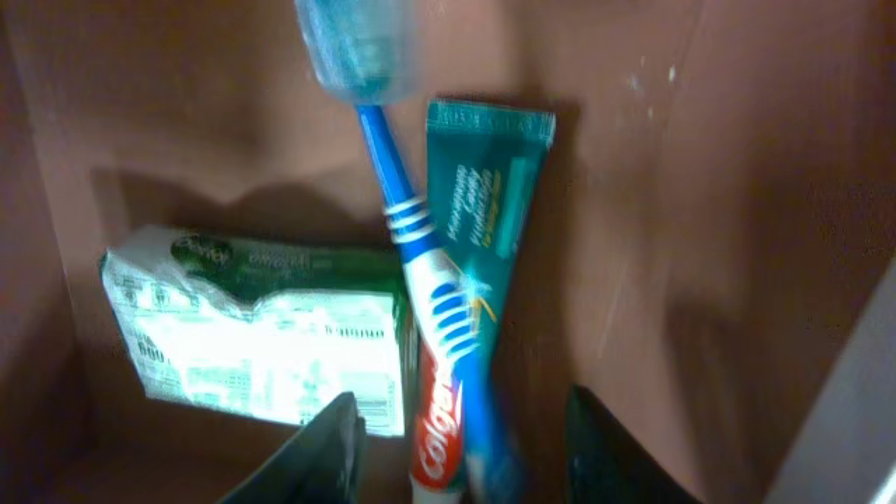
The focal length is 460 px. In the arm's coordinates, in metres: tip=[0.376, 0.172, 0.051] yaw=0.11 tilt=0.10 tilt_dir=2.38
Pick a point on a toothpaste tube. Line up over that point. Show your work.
Toothpaste tube: at (490, 140)
Going straight down, the gripper lands at: (452, 337)
Error right in the image ≈ 0.010 m
Error up in the image ≈ 0.051 m
Image right, in the arm's axes = (cos(yaw), sin(yaw)) = (cos(0.11), sin(0.11)) = (0.994, 0.110)
Image up, in the arm's axes = (-sin(yaw), cos(yaw)) = (-0.110, 0.994)
Move = error right × image right + error up × image up = 0.010 × (0.994, 0.110) + 0.051 × (-0.110, 0.994) = (0.004, 0.052) m
Target = tip + move = (0.376, 0.172) + (0.004, 0.052) = (0.380, 0.224) m
Distance to move = √(0.004² + 0.052²) = 0.052 m
Lined up to begin with (within 0.02 m)? 0.052 ≥ 0.02, so no
